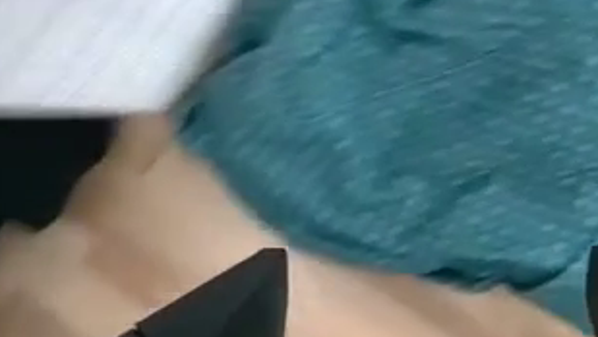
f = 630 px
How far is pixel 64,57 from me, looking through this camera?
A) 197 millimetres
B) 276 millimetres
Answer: A
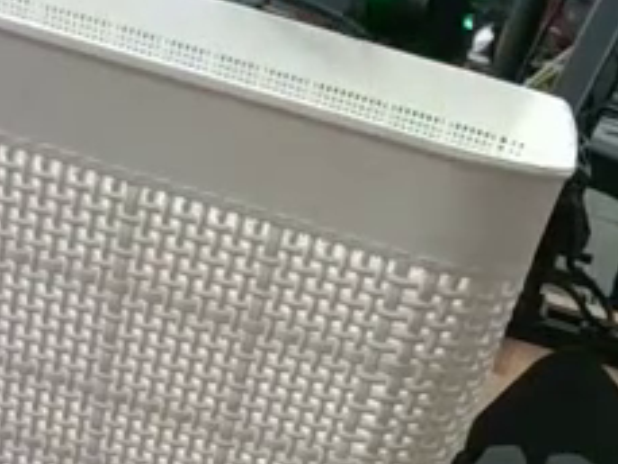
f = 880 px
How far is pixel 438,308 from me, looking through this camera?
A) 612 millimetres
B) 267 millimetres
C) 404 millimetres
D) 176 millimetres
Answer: D
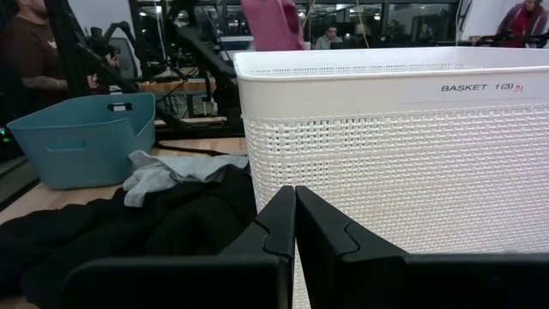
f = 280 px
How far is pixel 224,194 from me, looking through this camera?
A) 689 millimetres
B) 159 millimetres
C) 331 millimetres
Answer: C
